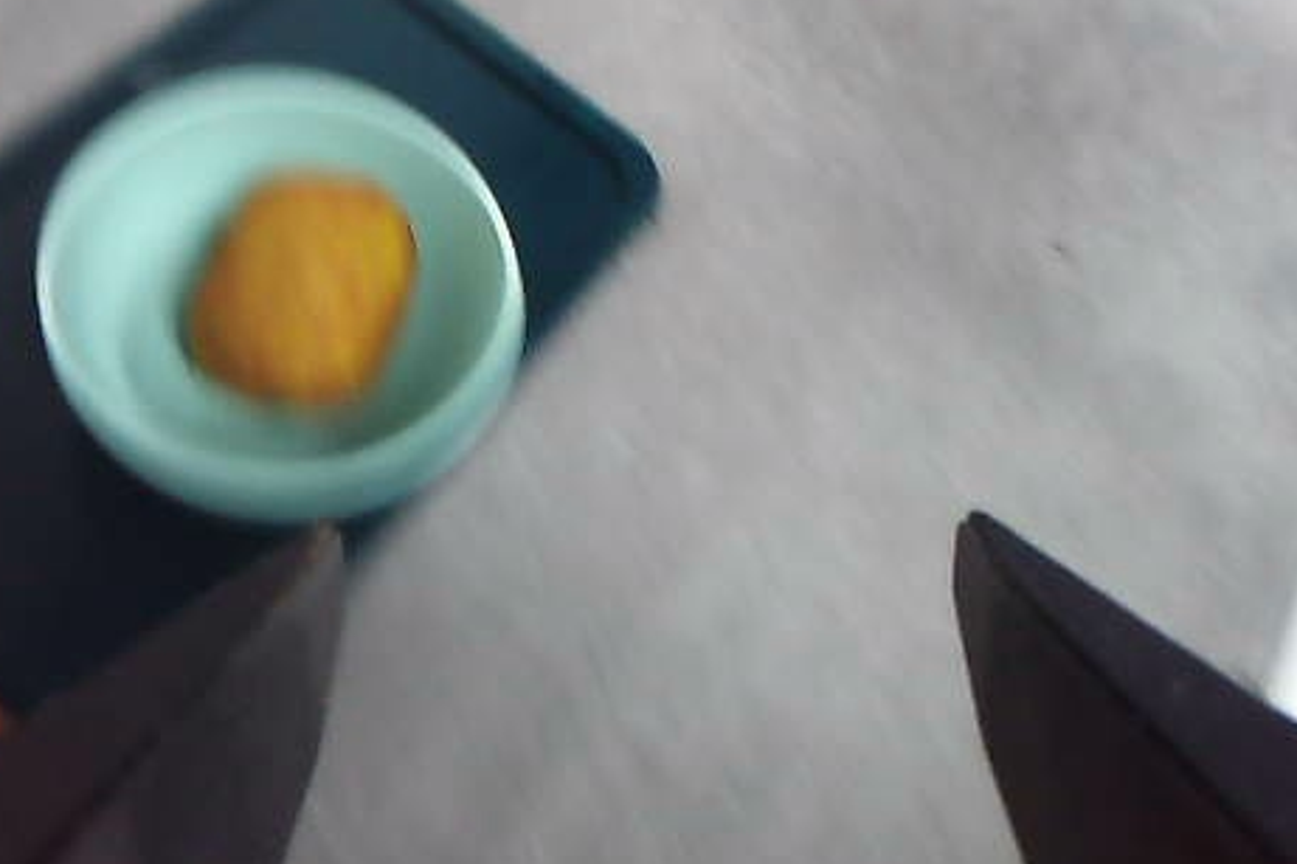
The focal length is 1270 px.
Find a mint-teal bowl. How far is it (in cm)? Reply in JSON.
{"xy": [142, 204], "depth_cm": 36.3}
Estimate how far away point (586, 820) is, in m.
0.349
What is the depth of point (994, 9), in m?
0.559
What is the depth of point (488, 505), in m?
0.387
